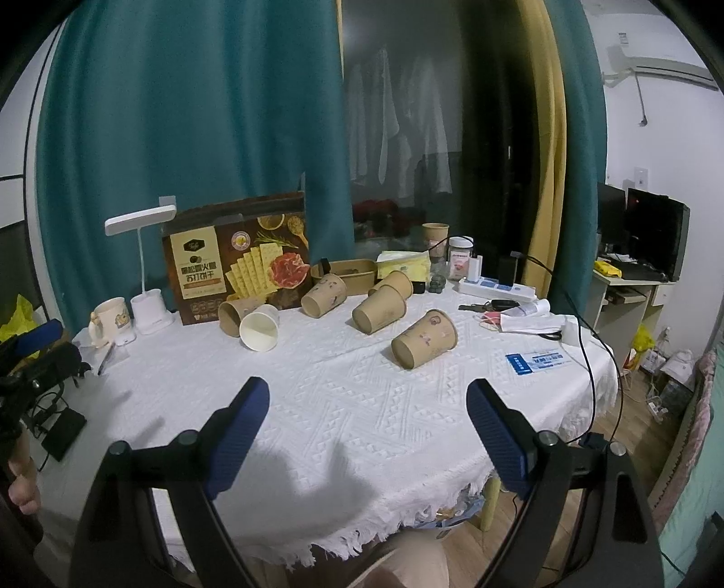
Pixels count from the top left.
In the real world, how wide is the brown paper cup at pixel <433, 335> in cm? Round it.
approx. 6 cm
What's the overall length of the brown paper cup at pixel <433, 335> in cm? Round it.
approx. 10 cm
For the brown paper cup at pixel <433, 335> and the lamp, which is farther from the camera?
the lamp
